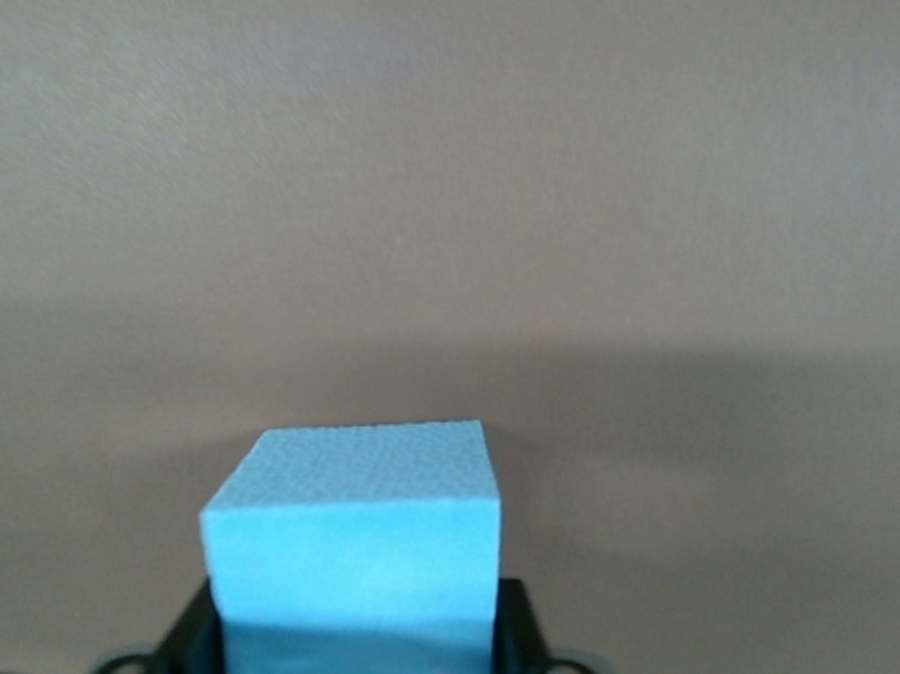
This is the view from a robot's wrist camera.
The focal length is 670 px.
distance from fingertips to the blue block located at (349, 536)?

It's 4.4 cm.

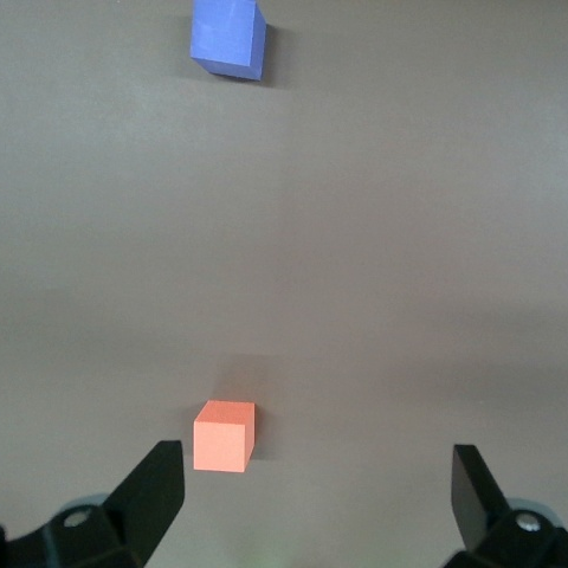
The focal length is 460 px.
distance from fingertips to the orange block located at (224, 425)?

It's 41.2 cm.

